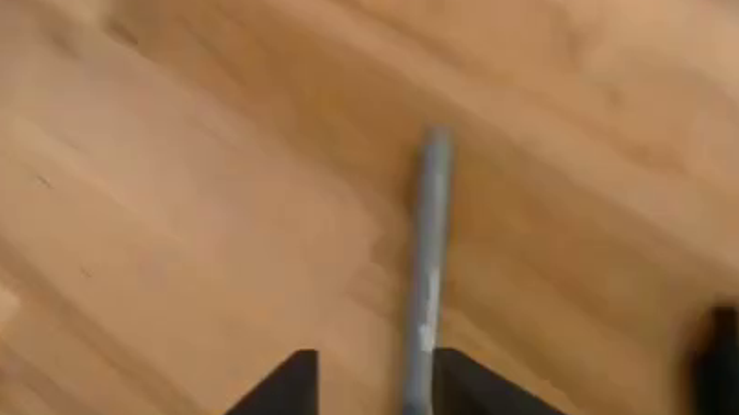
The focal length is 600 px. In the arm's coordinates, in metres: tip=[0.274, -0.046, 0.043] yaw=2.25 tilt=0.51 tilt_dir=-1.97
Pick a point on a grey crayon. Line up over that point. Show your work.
Grey crayon: at (438, 144)
Going straight down, the gripper lands at: (418, 355)
Gap right in the image ~ 0.006 m
Gap up in the image ~ 0.060 m
Image right, in the arm's axes = (cos(yaw), sin(yaw)) = (cos(2.25), sin(2.25)) = (-0.628, 0.778)
Image up, in the arm's axes = (-sin(yaw), cos(yaw)) = (-0.778, -0.628)
Move = gap right * image right + gap up * image up = 0.006 * (-0.628, 0.778) + 0.060 * (-0.778, -0.628) = (-0.050, -0.033) m
Goal = tip + move = (0.274, -0.046) + (-0.050, -0.033) = (0.224, -0.079) m
Distance to move = sqrt((-0.050)**2 + (-0.033)**2) = 0.060 m
Lined up to begin with (within 0.02 m)? 0.060 >= 0.02, so no
